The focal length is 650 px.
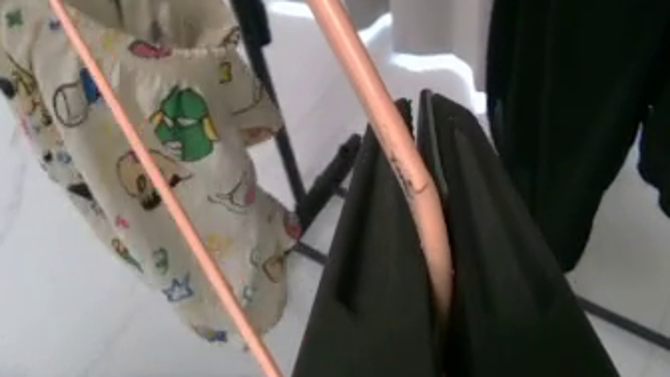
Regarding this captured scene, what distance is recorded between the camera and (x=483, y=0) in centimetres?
118.5

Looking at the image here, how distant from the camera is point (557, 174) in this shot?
603 mm

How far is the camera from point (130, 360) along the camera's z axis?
113.4 cm

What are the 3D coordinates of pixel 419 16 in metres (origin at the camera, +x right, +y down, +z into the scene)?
(0.184, -0.371, 1.354)

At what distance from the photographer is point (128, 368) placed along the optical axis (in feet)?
3.69

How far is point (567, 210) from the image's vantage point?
0.63m

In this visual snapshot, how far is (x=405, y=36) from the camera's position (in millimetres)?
1414

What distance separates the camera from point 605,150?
50.8 cm

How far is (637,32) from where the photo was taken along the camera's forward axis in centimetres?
40.5

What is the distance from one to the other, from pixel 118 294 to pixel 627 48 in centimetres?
102.8

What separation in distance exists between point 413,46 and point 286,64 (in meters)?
0.30

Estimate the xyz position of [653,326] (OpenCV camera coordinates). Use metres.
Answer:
(0.536, 0.231, 1.071)

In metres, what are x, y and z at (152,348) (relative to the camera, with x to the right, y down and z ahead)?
(-0.312, 0.273, 1.144)

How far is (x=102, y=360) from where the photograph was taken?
113.5 cm
